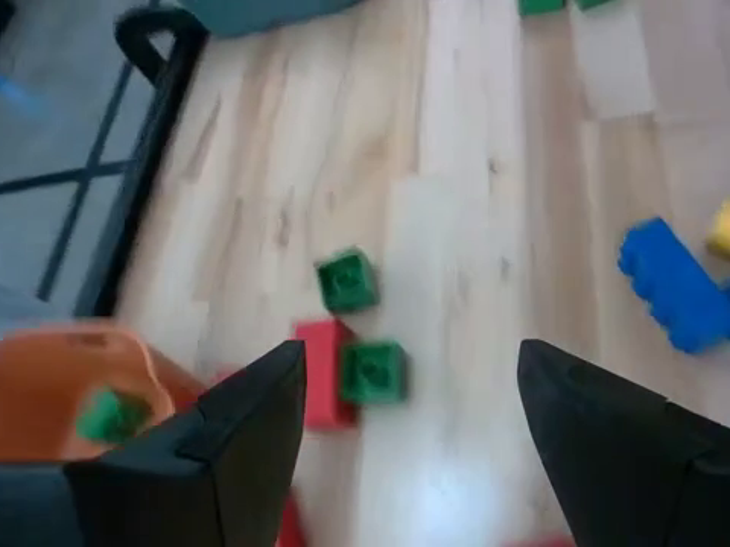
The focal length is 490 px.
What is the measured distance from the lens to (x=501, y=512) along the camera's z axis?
24.4cm

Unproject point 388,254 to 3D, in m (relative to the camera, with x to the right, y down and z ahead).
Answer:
(0.016, -0.013, 0.334)

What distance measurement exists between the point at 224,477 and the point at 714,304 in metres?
0.240

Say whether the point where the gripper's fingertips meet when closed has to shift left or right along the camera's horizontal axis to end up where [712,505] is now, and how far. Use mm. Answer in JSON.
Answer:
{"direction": "right", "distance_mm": 27}

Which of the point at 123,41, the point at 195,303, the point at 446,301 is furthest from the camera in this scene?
the point at 123,41

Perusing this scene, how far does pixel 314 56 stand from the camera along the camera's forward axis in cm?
45.4

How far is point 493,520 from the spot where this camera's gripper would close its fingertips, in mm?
178

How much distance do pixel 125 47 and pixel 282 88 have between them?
22.8 cm

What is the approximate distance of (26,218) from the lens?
208.9 centimetres

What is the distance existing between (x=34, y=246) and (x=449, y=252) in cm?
216.0

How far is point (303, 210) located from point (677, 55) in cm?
27.8

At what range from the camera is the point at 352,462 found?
0.281 m

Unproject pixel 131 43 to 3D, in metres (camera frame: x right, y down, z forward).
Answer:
(-0.255, -0.252, 0.540)

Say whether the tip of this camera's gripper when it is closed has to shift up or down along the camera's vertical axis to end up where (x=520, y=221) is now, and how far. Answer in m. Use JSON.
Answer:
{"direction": "up", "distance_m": 0.053}

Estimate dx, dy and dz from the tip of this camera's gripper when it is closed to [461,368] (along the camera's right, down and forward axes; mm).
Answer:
(44, 35, 174)

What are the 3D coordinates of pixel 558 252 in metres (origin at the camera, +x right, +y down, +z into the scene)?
(0.116, -0.012, 0.292)

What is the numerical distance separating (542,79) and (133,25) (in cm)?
42.7

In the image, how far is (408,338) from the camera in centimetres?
30.3

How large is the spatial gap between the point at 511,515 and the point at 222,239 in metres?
0.282

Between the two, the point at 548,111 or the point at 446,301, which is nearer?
the point at 446,301

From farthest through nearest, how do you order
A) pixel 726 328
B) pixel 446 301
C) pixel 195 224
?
pixel 195 224 → pixel 446 301 → pixel 726 328

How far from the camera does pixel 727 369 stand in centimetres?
23.6

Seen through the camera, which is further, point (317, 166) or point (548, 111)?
point (317, 166)

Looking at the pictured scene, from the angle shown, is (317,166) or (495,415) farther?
(317,166)

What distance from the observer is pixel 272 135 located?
427mm

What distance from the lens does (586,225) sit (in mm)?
293

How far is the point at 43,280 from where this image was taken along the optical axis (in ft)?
6.097
